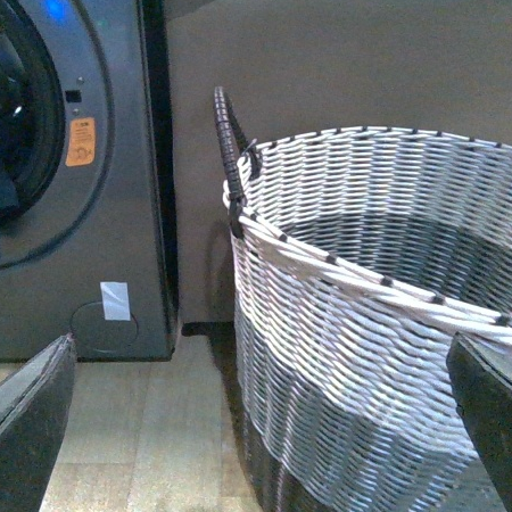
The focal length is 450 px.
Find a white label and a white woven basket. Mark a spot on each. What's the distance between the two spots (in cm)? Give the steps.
White label: pixel (116, 306), depth ~ 63.1 cm
White woven basket: pixel (385, 241), depth ~ 56.9 cm
Difference across the image ~ 36.2 cm
Depth difference = 63.1 - 56.9 = 6.2 cm
Straight-line distance = sqrt(difference across the image**2 + depth difference**2) = sqrt(36.2**2 + 6.2**2) = 36.7 cm
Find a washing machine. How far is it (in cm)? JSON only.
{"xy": [66, 42], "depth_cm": 46.6}
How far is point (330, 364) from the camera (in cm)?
32.4
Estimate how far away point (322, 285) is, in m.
0.29
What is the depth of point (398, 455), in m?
0.33
